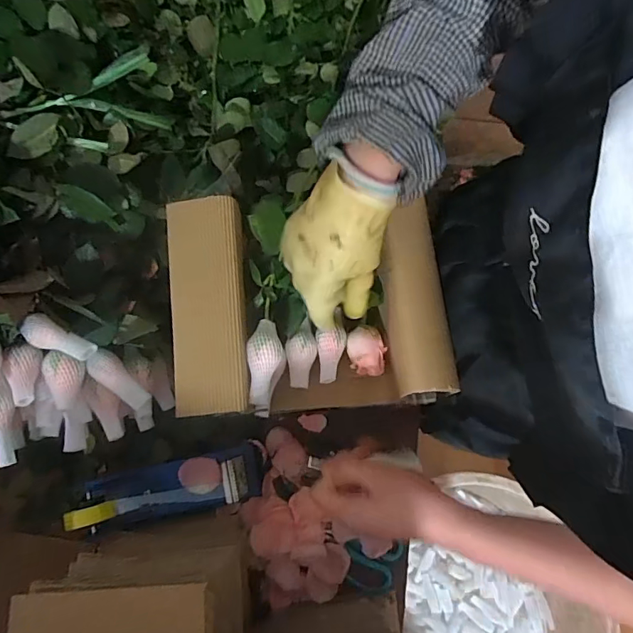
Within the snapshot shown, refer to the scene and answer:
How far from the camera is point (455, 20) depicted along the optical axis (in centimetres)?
32.6

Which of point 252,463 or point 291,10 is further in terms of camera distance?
point 291,10

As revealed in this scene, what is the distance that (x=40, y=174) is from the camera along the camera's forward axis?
1.558ft

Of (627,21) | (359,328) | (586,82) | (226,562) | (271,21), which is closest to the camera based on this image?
(627,21)

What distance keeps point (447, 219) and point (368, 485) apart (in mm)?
296

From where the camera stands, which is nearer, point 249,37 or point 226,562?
point 226,562

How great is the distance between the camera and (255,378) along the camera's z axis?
16.86 inches

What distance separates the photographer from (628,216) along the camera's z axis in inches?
8.72

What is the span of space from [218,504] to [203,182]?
1.312ft

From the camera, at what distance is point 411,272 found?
416 millimetres

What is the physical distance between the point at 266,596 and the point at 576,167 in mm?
542

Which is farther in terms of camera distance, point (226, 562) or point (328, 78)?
point (328, 78)

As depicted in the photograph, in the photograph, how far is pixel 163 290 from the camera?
21.61 inches

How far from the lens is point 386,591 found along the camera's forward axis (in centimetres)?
52.5

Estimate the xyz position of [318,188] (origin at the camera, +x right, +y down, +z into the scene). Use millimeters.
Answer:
(2, -104, 364)

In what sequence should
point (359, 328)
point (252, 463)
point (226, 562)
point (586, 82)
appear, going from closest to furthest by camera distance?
1. point (586, 82)
2. point (226, 562)
3. point (359, 328)
4. point (252, 463)

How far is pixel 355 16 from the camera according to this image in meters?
0.64

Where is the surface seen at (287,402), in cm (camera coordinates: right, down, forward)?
(-3.1, 9.3, 48.9)

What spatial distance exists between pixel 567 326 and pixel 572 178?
0.08 m

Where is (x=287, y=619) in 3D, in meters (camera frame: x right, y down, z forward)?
(-0.031, 0.325, 0.483)

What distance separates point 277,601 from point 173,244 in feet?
1.39

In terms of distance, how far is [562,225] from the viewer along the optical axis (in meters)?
0.25
